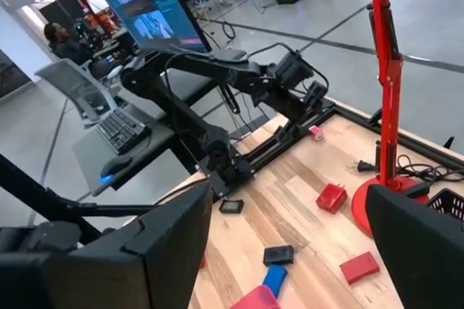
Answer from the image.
If objects are stored in an array ordered by image column, with index 0 at the left, which gets the last index: the blue block at [277, 273] or the monitor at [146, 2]? -> The blue block.
Knock the blue block at [277, 273] into the monitor: which way does the monitor go on camera, left or right? -> Left.
If the red plug block at [332, 198] were pushed to the left in the image, would it end up nearer the photo's centre? -> Yes.
With y measured upward from the image's bottom edge, is the y of the blue block at [277, 273] less than the y of the monitor? -> Yes.
Would a depth camera at this viewpoint give the monitor a lesser depth reading than the red plug block at [332, 198]? -> No.
